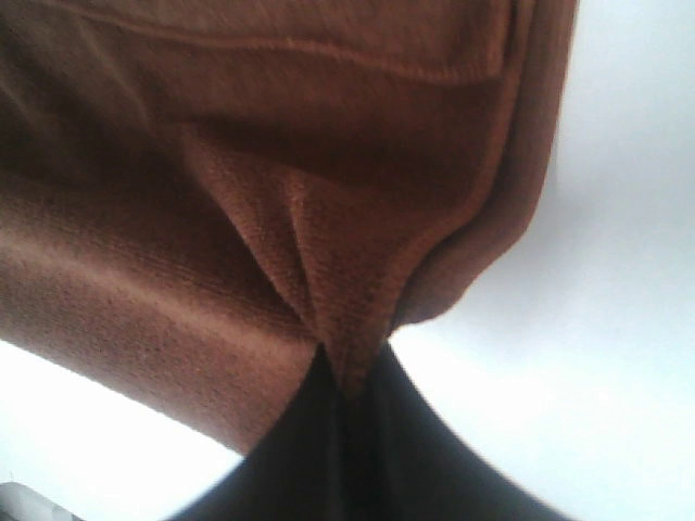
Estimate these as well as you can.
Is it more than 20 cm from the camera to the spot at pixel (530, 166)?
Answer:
No.
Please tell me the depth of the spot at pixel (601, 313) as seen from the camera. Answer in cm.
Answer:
16.1
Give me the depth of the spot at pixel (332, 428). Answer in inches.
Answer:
3.3
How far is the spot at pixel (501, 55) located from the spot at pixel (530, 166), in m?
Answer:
0.031
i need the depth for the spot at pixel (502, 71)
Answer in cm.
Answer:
14.4
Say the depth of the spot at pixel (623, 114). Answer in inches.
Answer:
5.5
